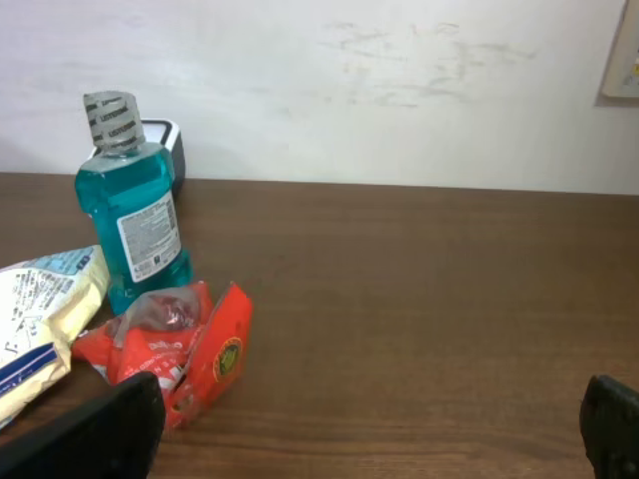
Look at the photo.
Operator: In the image, is the bottle up or down from the packet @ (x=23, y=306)? Answer in JSON.
Robot: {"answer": "up"}
Operator: which way should the gripper go, right or left, to line up with the bottle? Answer in JSON.
Robot: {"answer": "left"}
Operator: The packet fixed: must the gripper move left to align with it? Answer in JSON.
Robot: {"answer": true}
Operator: Does 14 cm of forward motion overshoot the bottle, in terms of where the gripper's fingertips end up? Answer in JSON.
Robot: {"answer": false}
